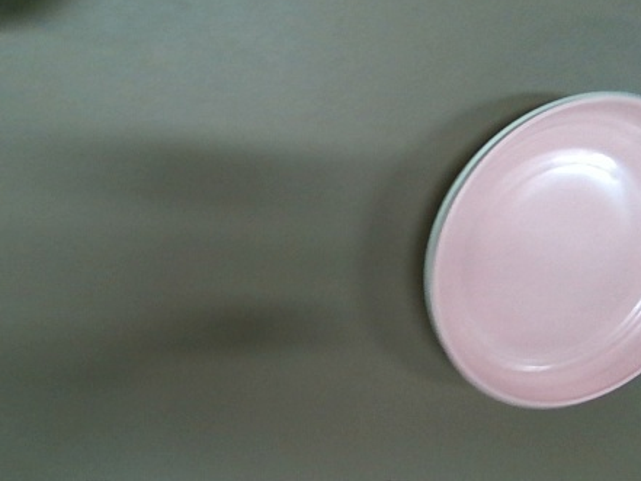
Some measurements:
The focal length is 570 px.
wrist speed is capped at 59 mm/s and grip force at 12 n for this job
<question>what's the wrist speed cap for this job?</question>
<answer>the wrist speed is capped at 59 mm/s.</answer>
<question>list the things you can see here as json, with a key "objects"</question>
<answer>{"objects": ["pink plate with a pale rim", "plain grey surface", "dark blurry shape in the top left corner"]}</answer>
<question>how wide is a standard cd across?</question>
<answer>a standard cd is 12 cm across.</answer>
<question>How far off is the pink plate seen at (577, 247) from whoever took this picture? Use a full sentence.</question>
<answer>The range from the camera to the pink plate seen at (577, 247) is 38.1 cm.</answer>
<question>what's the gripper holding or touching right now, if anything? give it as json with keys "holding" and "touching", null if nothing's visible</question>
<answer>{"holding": null, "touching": null}</answer>
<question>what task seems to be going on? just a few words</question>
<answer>unclear, maybe approaching a plate</answer>
